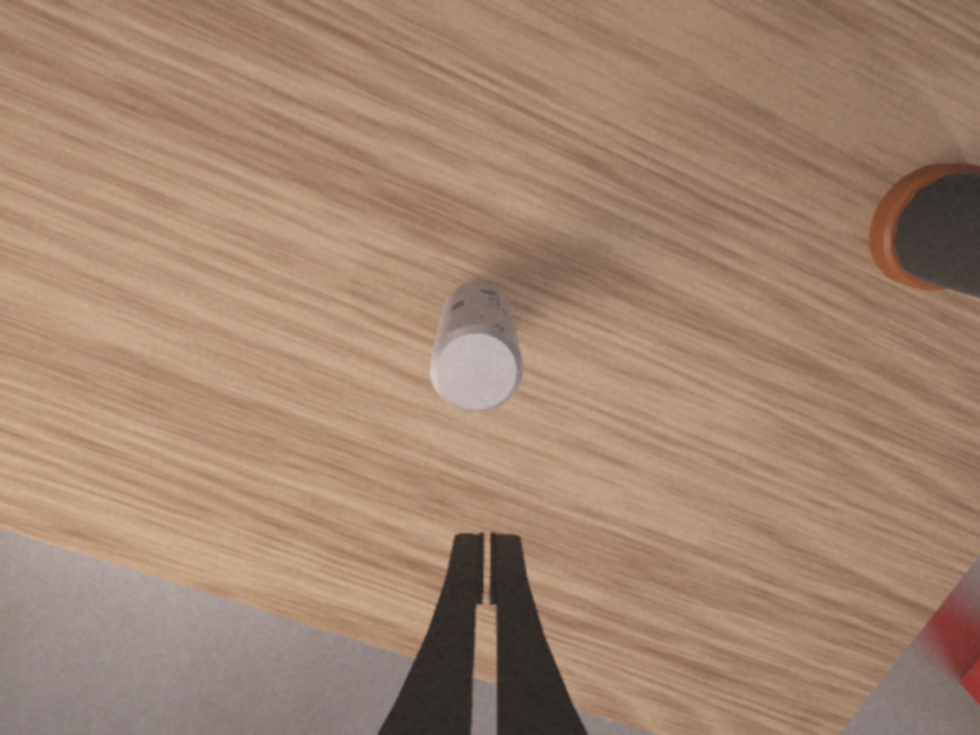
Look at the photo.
Pixel [631, 463] is located 17 in from the end effector's fingertips.
The lateral shift required before the jaws line up with pixel [276, 2] is 6 in left.
The can lies ahead of the gripper tips, along the gripper axis, by 9 in.
With respect to the fingers, pixel [198, 326] is located on the left.
The forward offset of pixel [198, 326] from the gripper's fingertips along the approach axis is 14 in.
Ignoring sideways offset, pixel [276, 2] is ahead of the fingertips along the gripper's pointing direction by 14 in.
